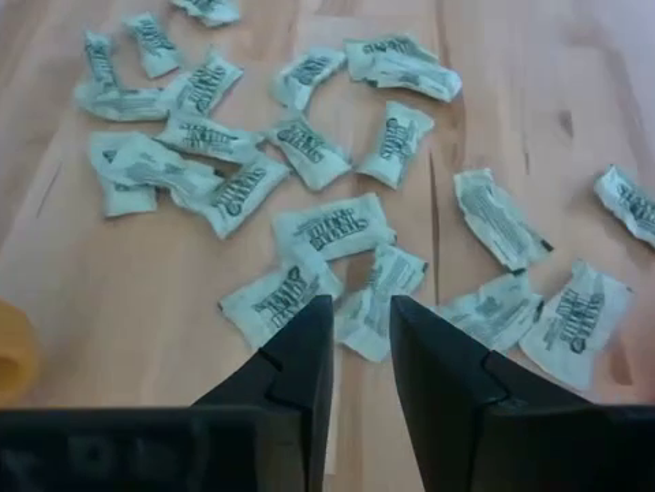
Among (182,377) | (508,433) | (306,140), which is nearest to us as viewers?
(508,433)

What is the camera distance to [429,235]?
229 millimetres

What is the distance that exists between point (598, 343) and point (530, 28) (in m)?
0.222

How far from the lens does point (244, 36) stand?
0.978ft

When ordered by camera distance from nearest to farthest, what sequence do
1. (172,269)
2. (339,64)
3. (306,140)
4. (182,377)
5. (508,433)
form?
(508,433), (182,377), (172,269), (306,140), (339,64)

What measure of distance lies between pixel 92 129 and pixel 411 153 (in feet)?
0.611

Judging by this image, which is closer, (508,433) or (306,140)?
(508,433)

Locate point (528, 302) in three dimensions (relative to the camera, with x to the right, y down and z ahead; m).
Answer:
(0.094, 0.026, 0.207)

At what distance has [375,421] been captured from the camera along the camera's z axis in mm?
188

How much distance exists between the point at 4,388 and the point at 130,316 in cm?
5.4

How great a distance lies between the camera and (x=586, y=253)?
22.5cm

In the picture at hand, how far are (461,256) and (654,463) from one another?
0.629 ft

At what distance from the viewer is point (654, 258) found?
0.224 metres

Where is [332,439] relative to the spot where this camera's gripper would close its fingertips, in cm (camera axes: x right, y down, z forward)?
(-0.9, 6.2, 7.6)

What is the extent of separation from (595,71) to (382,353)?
236mm

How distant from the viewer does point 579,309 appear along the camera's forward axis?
20.6 cm

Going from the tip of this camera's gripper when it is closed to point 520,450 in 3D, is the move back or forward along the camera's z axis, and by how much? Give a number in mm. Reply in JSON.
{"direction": "back", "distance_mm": 59}

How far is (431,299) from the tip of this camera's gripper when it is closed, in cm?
11.2

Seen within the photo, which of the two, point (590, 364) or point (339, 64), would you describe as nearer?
point (590, 364)

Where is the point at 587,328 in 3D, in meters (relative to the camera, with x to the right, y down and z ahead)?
(0.119, 0.038, 0.201)

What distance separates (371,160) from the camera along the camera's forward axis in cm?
24.0

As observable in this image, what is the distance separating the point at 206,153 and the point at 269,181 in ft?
0.130

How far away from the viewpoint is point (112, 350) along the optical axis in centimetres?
20.1

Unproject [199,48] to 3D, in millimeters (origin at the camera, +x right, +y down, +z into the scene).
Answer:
(-84, -130, 292)

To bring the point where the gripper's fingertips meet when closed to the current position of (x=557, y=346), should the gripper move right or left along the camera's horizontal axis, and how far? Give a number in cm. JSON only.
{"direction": "right", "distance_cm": 9.3}

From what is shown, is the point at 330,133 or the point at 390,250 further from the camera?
the point at 330,133

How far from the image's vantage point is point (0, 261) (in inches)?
8.69
